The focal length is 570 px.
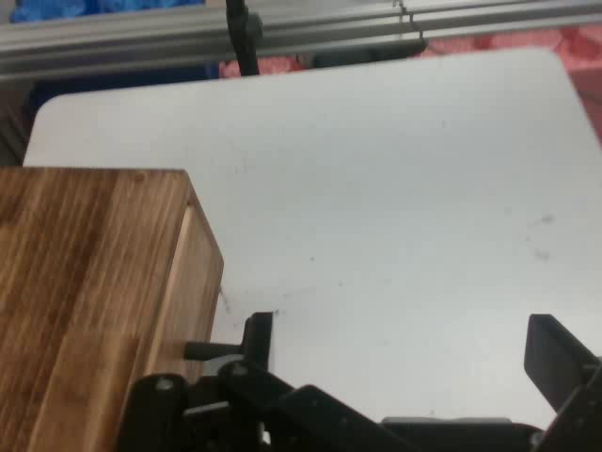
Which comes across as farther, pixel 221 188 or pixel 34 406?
pixel 221 188

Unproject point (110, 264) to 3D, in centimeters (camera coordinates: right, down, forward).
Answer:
(-12.4, 2.5, 37.1)

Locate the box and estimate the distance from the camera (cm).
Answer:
(85, 301), 35.8 cm

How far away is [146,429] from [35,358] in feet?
0.889

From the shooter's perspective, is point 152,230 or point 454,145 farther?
point 454,145

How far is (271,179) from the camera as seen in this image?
561mm

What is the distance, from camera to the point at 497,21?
662 millimetres

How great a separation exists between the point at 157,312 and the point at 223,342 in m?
0.123

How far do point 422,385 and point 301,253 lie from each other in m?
0.153

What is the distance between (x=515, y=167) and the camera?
547 mm

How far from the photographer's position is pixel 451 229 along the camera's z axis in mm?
514

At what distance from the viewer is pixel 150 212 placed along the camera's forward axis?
0.390 m

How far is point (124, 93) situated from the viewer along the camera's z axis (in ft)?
2.114

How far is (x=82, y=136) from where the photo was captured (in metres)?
0.613

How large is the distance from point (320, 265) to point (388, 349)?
0.096 metres

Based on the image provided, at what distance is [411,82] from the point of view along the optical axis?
2.035 feet

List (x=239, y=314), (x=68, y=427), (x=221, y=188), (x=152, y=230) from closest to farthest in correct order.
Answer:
(x=68, y=427) → (x=152, y=230) → (x=239, y=314) → (x=221, y=188)

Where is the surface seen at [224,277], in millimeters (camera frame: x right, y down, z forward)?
(-69, 46, 506)
